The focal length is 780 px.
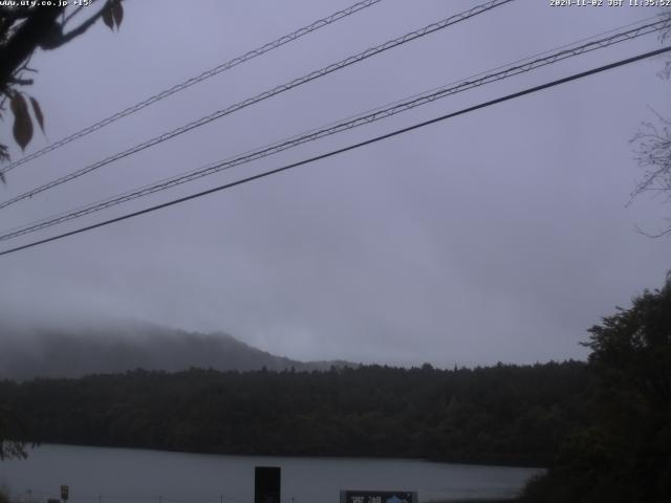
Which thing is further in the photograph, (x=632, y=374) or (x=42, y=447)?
(x=42, y=447)

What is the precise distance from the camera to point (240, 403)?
158 feet

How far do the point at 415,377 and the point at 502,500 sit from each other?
72.9 feet

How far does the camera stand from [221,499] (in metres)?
28.7

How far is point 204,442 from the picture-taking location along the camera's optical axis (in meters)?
48.3

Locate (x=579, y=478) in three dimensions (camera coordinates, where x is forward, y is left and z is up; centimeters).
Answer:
(2916, -913, -851)

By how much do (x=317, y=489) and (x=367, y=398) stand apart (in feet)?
59.2

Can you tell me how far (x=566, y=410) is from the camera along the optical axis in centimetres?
4275

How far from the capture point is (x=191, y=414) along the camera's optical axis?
47.6 metres

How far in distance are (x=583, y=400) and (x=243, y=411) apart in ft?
66.0

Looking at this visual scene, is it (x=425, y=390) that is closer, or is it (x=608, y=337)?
(x=608, y=337)

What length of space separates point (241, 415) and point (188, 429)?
333 cm

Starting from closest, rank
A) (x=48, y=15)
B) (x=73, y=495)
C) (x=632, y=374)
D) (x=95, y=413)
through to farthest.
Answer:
(x=48, y=15), (x=632, y=374), (x=73, y=495), (x=95, y=413)

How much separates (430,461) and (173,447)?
1565 cm

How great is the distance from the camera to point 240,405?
48062mm

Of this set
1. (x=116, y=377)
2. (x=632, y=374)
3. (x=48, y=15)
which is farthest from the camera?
(x=116, y=377)

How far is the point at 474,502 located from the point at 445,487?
458cm

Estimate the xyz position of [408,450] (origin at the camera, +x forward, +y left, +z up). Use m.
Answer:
(45.53, -4.26, -11.63)

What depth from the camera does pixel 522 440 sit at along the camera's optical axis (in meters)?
42.6

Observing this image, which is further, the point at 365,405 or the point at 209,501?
the point at 365,405

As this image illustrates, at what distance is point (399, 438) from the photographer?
46375 millimetres

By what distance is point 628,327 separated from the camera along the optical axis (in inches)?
1135

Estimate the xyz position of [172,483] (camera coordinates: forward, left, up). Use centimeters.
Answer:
(3562, 746, -1063)
